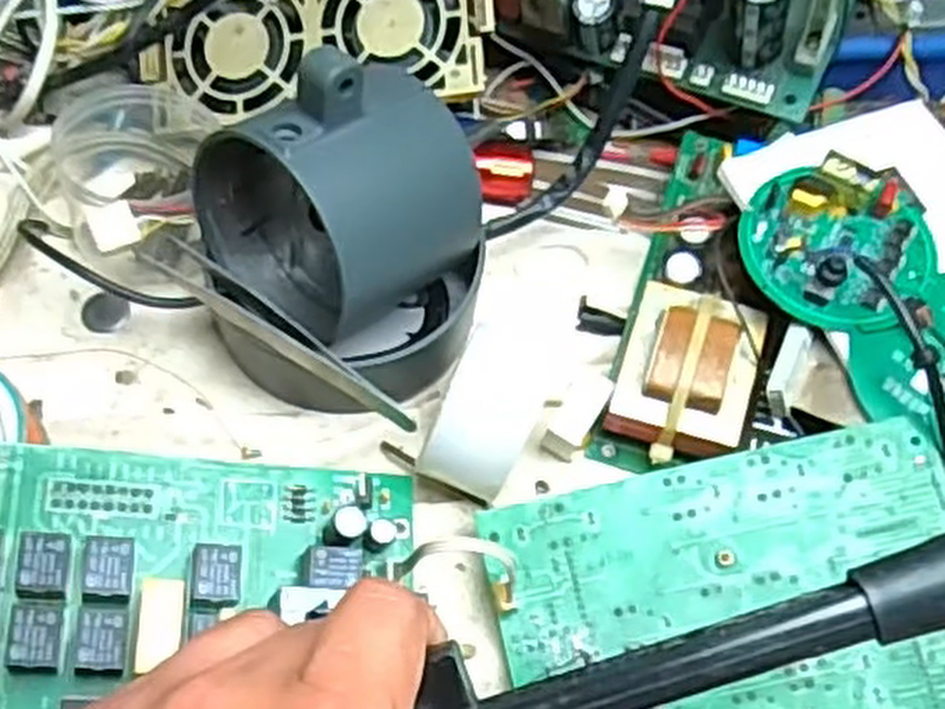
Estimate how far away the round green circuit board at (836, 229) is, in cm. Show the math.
Edge pixels: (736, 243), (934, 243)
True size: about 7.3 cm
Size in pixels = 934 - 736 = 198 px
Focal length: about 1010 px
Depth = focal length * true size / size in pixels = 1010 * 7.3 / 198 = 37.2 cm
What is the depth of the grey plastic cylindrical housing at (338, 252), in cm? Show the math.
Edge pixels: (331, 46), (331, 413)
True size: about 12.8 cm
Size in pixels = 413 - 46 = 367 px
Depth = focal length * true size / size in pixels = 1010 * 12.8 / 367 = 35.2 cm
